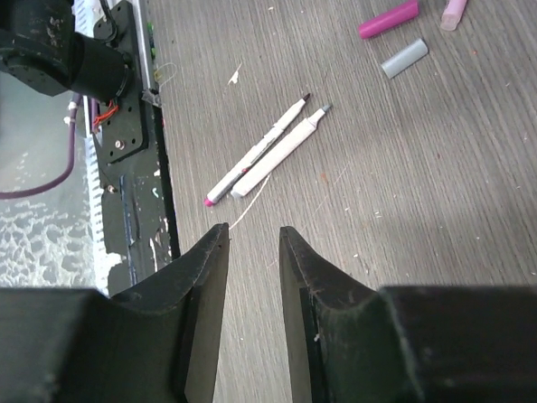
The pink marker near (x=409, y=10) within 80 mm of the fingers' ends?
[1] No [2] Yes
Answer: 1
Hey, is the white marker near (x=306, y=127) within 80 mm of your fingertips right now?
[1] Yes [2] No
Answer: 2
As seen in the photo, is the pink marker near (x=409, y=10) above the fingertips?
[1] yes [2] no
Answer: 1
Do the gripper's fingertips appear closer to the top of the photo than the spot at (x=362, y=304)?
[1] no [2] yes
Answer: 2
